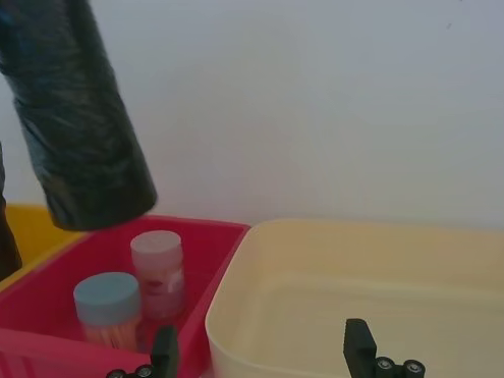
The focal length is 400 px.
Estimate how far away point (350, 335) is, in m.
0.162
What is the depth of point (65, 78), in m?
0.179
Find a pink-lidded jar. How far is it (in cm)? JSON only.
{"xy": [157, 253], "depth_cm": 37.2}
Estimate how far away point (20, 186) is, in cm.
57.9
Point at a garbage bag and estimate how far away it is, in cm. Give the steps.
Position in the image: (46, 45)
Opposite edges: (20, 120), (115, 81)
Size in pixels = √((115 − 20)² + (120 − 81)²) = 103 px
Physical size ≈ 4.8 cm
Distance = focal length × physical size ÷ size in pixels = 400 × 4.8 ÷ 103 = 18.6 cm
